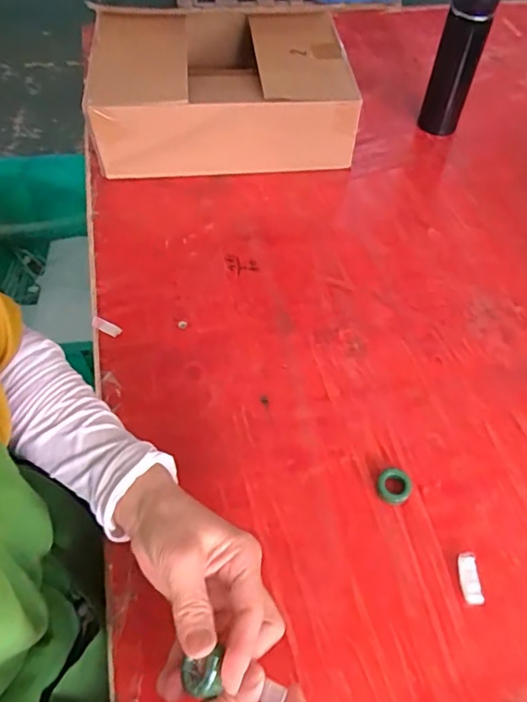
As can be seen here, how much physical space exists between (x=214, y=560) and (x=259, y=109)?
0.54 meters

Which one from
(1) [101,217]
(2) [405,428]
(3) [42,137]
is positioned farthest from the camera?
(3) [42,137]

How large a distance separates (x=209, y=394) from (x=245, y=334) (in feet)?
0.26

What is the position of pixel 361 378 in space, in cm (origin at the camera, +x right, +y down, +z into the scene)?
(10.4, 2.8, 56.5)

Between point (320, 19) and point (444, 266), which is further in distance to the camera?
point (320, 19)

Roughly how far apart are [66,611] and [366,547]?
0.26 m

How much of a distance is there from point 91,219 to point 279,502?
420mm

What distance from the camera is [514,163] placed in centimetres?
77.1

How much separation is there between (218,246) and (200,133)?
0.519 feet

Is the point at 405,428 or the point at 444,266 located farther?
the point at 444,266

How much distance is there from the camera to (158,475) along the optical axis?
396mm

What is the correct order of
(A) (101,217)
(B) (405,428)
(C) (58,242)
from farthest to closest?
(C) (58,242)
(A) (101,217)
(B) (405,428)

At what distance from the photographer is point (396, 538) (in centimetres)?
47.1

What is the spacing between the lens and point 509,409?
0.55 metres

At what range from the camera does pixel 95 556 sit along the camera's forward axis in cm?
55.1

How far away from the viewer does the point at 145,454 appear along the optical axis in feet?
1.31

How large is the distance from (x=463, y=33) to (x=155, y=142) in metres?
0.43

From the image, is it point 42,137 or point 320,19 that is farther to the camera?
point 42,137

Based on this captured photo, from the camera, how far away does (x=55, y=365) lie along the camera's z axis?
458mm

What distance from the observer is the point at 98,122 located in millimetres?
674

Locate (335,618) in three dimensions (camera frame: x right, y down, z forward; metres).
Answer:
(0.058, 0.215, 0.436)

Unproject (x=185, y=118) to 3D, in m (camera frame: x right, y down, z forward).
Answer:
(-0.098, -0.291, 0.674)

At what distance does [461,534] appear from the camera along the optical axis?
0.47 metres
